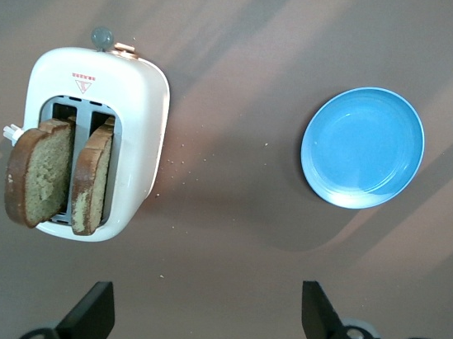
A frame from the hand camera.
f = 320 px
would the toaster travel farther from the camera or closer to it on its way to the blue plate at [363, 142]?
farther

Which side of the image would the toaster move toward on its way to the blue plate at [363, 142], the left or the right?
right

In this gripper camera view, is the blue plate at [363, 142] narrow enough to fit between fingers that open to 30 centimeters? Yes or no?
Yes

to bring the slice to the blue plate at [363, 142], closer to camera or farther from camera?
farther

